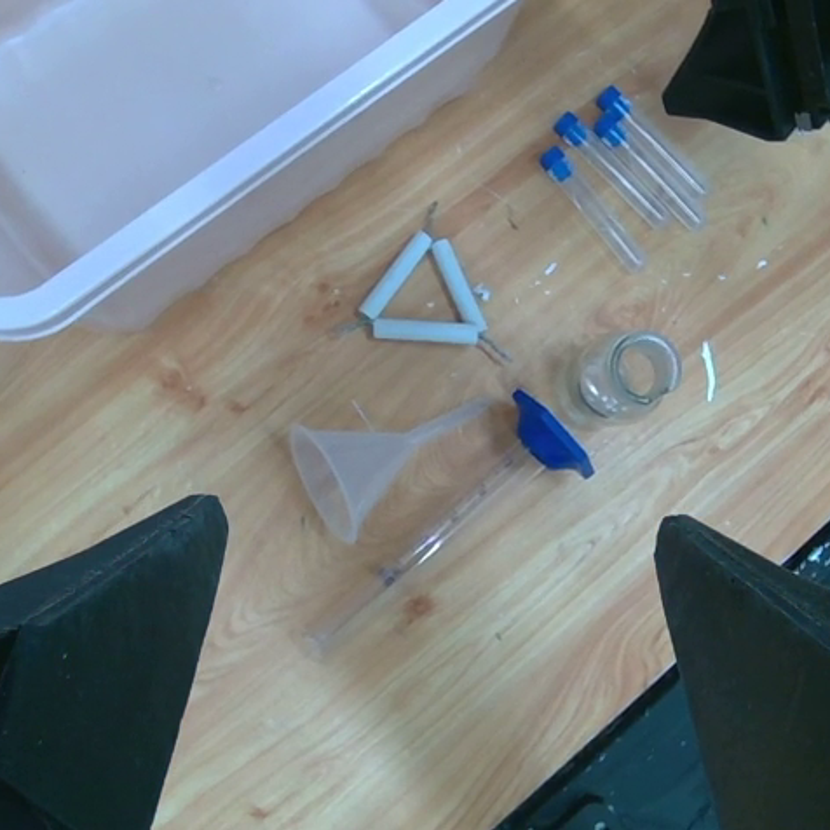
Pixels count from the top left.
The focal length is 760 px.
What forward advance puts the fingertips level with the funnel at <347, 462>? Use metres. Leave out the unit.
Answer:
0.132
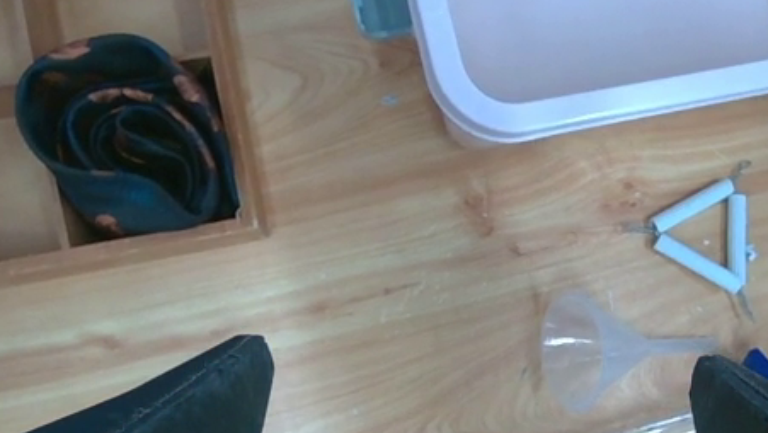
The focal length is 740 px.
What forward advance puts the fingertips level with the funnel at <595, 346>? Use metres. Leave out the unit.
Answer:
0.156
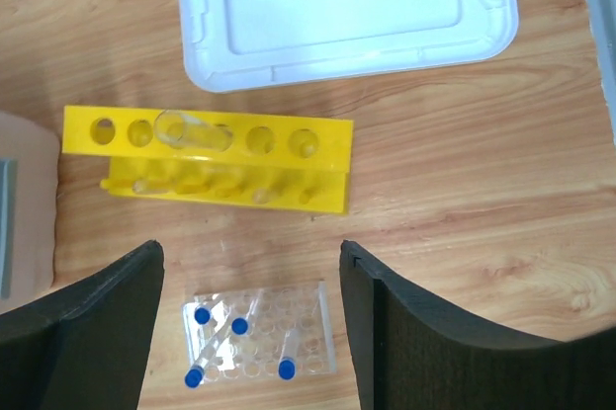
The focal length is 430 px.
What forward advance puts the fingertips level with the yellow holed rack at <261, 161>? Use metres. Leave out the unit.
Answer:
0.142
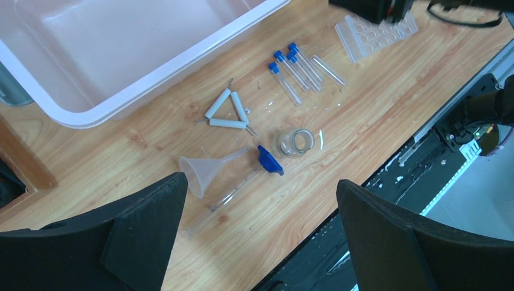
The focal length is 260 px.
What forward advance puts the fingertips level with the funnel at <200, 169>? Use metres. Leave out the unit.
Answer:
0.131
